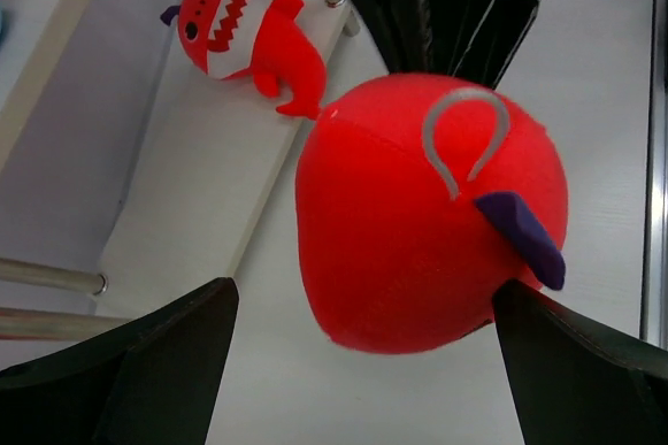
what's the real distance the shelf leg at column 0, row 268 to the red plush at column 408, row 253
1) 51.9 cm
2) 112.0 cm
3) 241.9 cm

1

The red plush at column 408, row 253 vs the shelf leg at column 0, row 268, which is nearer the lens?
1) the shelf leg
2) the red plush

2

Tell me how wide the red plush at column 408, row 253 is.
1) 17.8 cm
2) 8.8 cm

2

